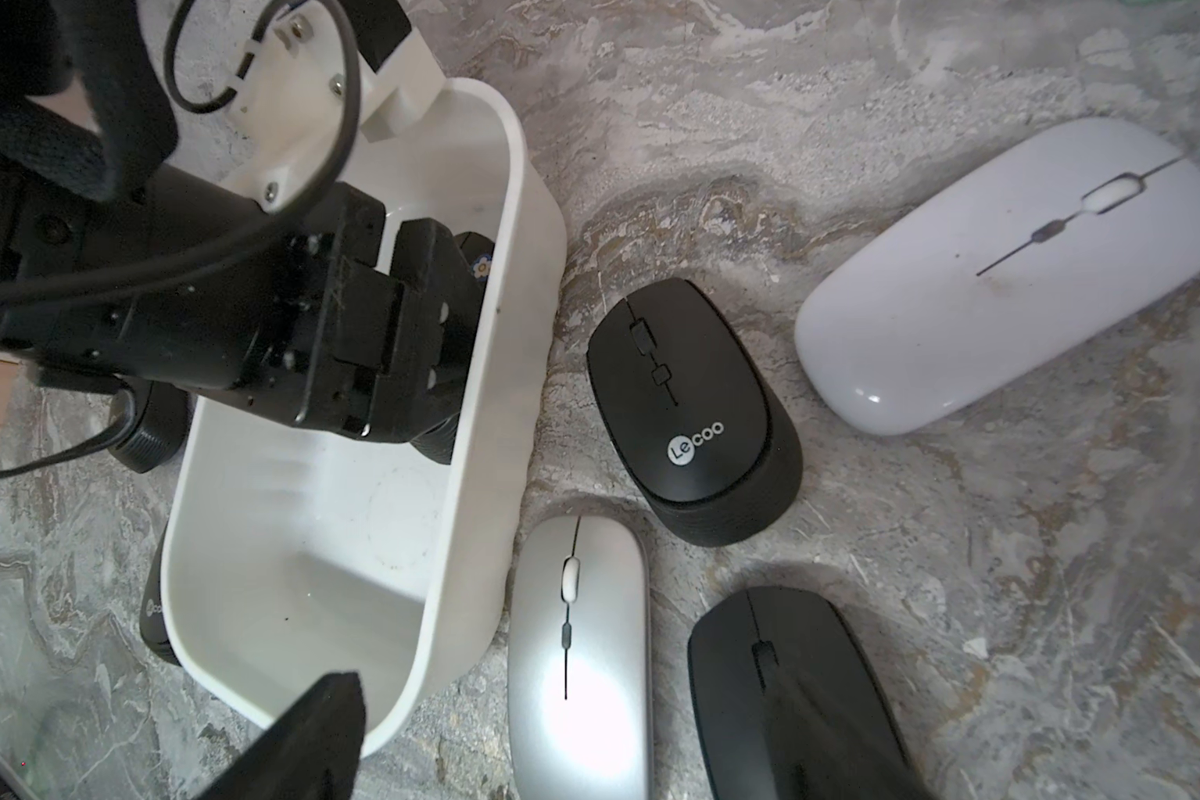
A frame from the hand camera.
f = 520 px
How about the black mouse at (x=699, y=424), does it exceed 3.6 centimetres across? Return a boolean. True
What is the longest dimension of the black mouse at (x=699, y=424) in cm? 9.8
